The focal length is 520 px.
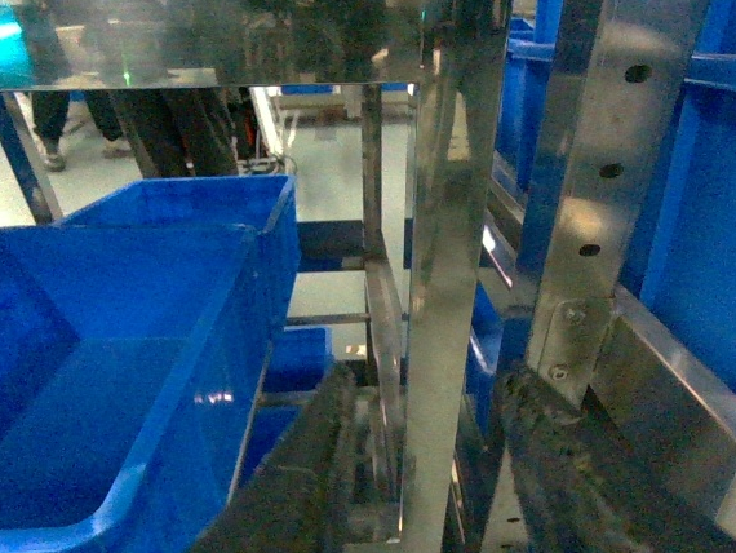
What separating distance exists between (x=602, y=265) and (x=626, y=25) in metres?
0.129

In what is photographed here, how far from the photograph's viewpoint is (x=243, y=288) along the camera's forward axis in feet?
1.832

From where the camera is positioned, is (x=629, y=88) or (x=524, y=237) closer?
(x=629, y=88)

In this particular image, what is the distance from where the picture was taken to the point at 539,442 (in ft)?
0.260

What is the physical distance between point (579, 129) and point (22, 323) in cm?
66.9

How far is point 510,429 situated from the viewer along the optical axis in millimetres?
94

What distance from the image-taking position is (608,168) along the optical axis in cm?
27.5

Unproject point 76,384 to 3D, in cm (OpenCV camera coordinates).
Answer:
(-37.6, 14.0, 66.9)

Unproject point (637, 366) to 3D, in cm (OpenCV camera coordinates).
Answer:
(16.4, 5.5, 31.0)

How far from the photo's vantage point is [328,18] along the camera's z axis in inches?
7.83

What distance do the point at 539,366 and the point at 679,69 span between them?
0.630 ft

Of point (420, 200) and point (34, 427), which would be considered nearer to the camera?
point (420, 200)

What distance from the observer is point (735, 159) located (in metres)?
0.263

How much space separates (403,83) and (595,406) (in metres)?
0.281

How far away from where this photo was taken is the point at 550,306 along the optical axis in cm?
32.0

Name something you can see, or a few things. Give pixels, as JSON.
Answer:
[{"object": "crate", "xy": [151, 365]}]

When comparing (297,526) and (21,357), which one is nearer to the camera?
(297,526)

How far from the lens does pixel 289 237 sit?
0.923 m
